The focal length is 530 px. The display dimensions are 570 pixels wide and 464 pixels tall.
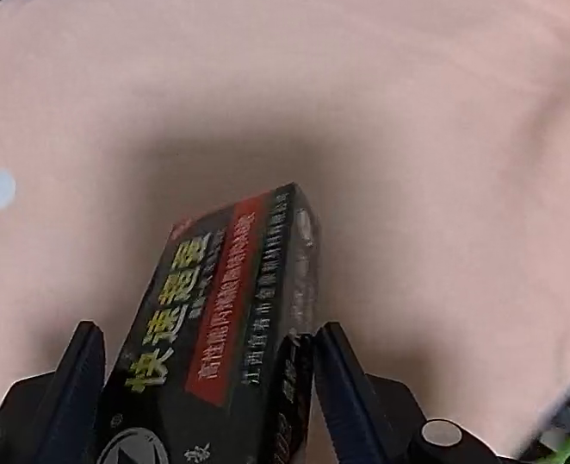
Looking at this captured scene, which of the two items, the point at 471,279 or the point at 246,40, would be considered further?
the point at 246,40

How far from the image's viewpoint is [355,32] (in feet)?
0.688

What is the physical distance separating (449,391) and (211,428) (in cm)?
9.0

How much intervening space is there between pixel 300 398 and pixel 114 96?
0.154 m

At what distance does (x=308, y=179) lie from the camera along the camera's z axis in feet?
0.610

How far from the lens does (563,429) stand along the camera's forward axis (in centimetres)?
18.1

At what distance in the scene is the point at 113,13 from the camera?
9.03 inches

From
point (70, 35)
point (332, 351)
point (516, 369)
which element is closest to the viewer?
point (332, 351)

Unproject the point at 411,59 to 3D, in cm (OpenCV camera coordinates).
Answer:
(5.2, -6.8, 20.1)

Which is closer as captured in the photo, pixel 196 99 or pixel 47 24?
pixel 196 99

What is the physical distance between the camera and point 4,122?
0.210m

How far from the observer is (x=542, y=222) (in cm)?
17.1

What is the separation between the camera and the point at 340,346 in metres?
0.109

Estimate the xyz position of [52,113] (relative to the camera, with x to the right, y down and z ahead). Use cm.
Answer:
(-10.0, -5.1, 20.9)

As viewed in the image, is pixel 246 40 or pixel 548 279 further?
pixel 246 40

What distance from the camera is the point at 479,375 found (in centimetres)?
15.6

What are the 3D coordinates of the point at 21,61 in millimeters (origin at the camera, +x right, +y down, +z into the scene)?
(-125, -82, 224)

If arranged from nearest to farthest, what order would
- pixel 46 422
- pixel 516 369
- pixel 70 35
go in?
1. pixel 46 422
2. pixel 516 369
3. pixel 70 35

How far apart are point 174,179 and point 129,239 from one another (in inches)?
1.08

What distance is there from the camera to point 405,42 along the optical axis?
0.205 meters

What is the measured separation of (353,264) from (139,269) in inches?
2.86

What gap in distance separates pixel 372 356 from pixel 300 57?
0.120 metres

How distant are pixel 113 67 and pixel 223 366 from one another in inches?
6.32
